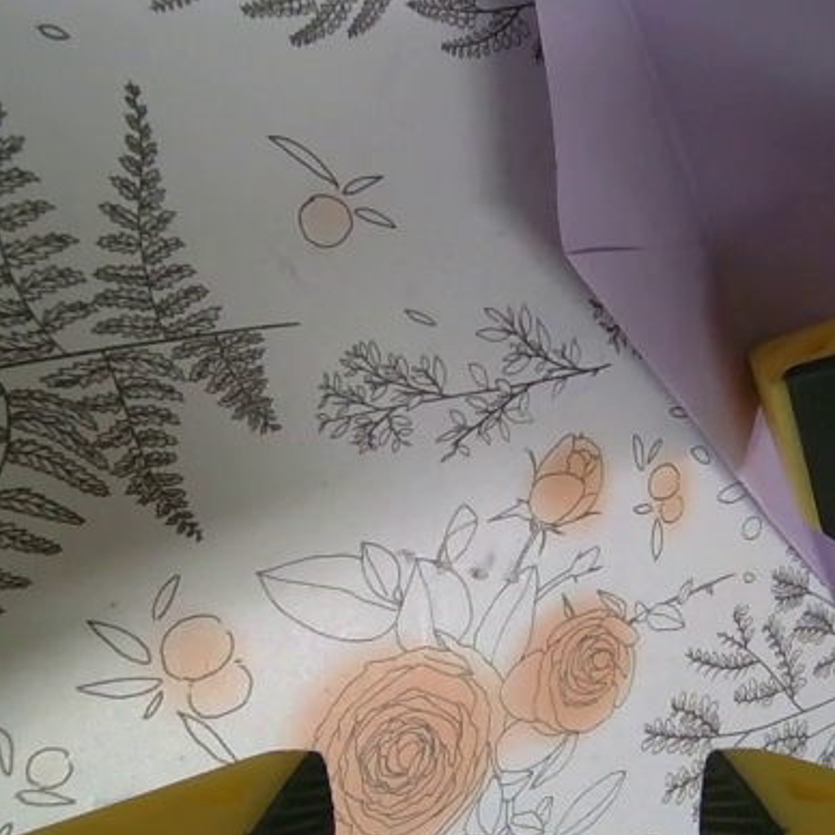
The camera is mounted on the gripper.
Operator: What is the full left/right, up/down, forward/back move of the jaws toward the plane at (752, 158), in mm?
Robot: 45 mm to the right; 58 mm up; 100 mm forward
